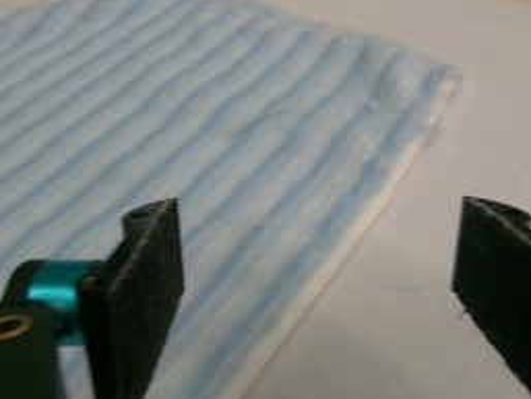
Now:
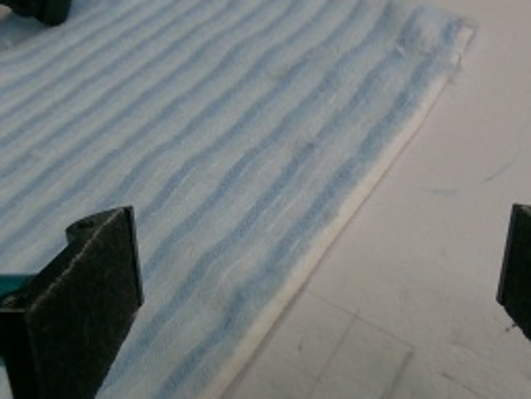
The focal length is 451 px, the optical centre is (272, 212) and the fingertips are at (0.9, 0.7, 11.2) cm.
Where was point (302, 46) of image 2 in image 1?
[265, 95]
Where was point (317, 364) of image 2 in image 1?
out of view
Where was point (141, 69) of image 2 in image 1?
[86, 116]
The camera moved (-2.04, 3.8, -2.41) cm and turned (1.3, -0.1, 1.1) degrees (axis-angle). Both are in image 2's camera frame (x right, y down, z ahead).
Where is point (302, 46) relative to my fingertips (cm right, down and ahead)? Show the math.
In image 1: (265, 95)
Lens distortion: small
Without the rotation = (265, 95) rotated by (-1.3, 0.1, -1.1) degrees = (264, 106)
Parallax in y = 106 - 46 = 60 px
Pixels from centre = 106 - 212 = -106 px
Depth = (focal length * move down - pixels from centre * move ahead) / parallax = (451 * 3.8 - (-106) * (-2.41)) / 60 = (1713.8 - 255.46) / 60 = 1458.34 / 60 = 24.3 cm
Right of the camera = (x - centre x) * depth / focal length = (302 - 272) * 24.3 / 451 = 1.6 cm
Down from the camera = (y - centre y) * depth / focal length = (46 - 212) * 24.3 / 451 = -8.9 cm
Offset = (right, down, depth) - fingertips = (1.6, -8.9, 24.3) - (0.9, 0.7, 11.2) = (0.7, -9.6, 13.1) cm
Between the fingers? no
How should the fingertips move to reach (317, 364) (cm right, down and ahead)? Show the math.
In image 1: out of view, so can't triangulate
Estimated depth: about 13.6 cm
Right of the camera = (x - centre x) * depth / focal length = (317 - 272) * 13.6 / 451 = 1.4 cm
Down from the camera = (y - centre y) * depth / focal length = (364 - 212) * 13.6 / 451 = 4.6 cm
Offset = (right, down, depth) - fingertips = (1.4, 4.6, 13.6) - (0.9, 0.7, 11.2) = (0.5, 3.9, 2.4) cm
Between the fingers? no
